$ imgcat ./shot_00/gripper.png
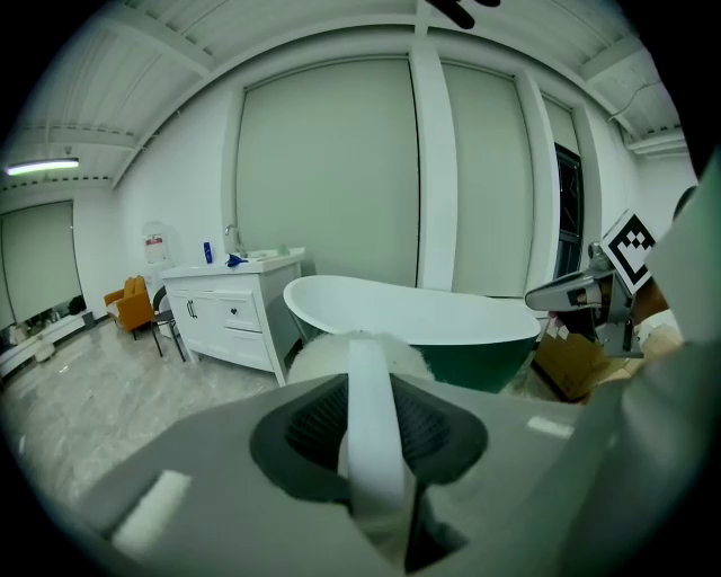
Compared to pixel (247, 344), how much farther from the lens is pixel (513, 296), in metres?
0.340

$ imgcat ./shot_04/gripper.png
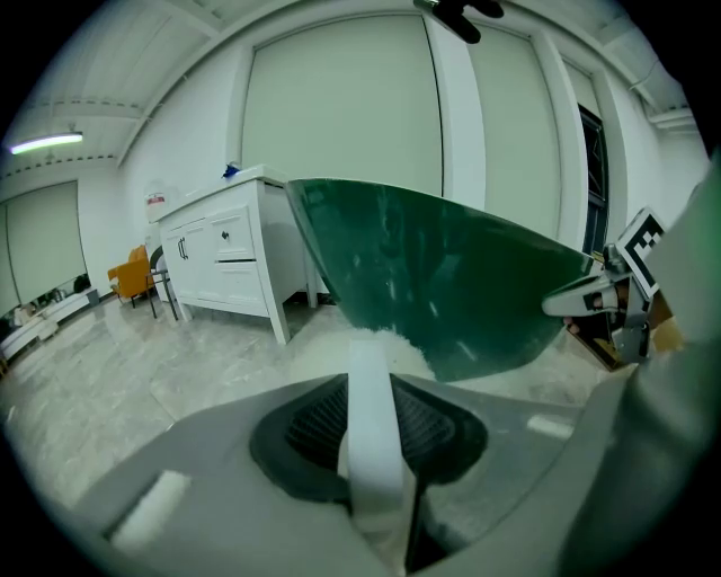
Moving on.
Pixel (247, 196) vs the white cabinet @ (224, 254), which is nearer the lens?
pixel (247, 196)

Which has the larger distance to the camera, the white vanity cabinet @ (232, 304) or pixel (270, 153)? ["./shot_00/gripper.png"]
pixel (270, 153)

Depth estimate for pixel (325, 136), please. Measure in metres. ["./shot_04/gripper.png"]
0.886

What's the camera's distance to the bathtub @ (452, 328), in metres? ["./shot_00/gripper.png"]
1.027

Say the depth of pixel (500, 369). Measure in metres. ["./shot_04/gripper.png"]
0.503

